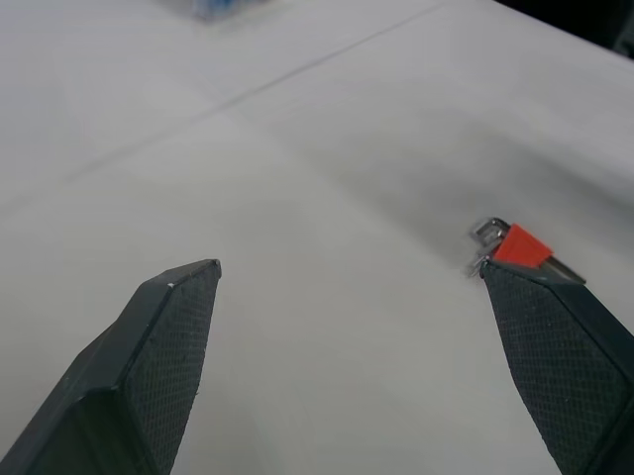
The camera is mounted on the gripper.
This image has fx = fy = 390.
If I'm looking through this camera, how far away is the spot at 560,376? (Unit: cm) Round it.
Answer:
7
From where the camera sits, does the spot at 153,136 lie nearer than the spot at 310,65? (Y/N)
Answer:
Y
Measure the spot at 153,136 to the spot at 376,187, straight line. (Unit: cm) Round it.
Answer:
15
Report the depth value at the spot at 376,187. (Unit: cm) Round it.
Answer:
26
